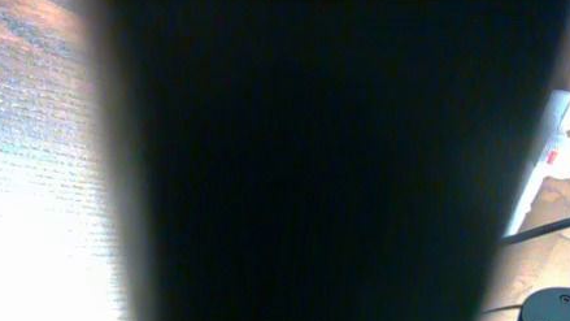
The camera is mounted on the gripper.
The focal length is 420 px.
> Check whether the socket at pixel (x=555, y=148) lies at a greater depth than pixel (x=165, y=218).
yes
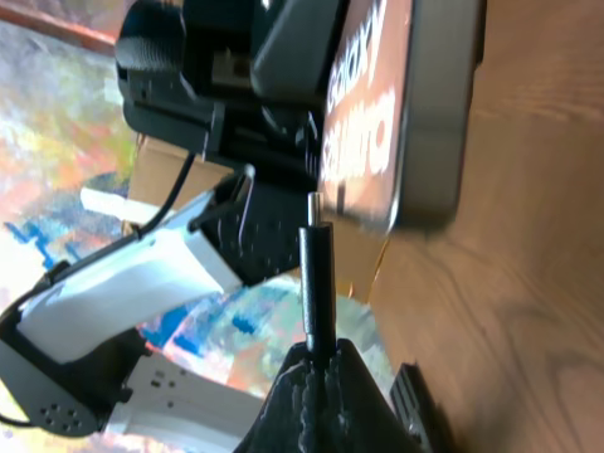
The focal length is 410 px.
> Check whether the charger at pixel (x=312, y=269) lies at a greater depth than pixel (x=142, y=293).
no
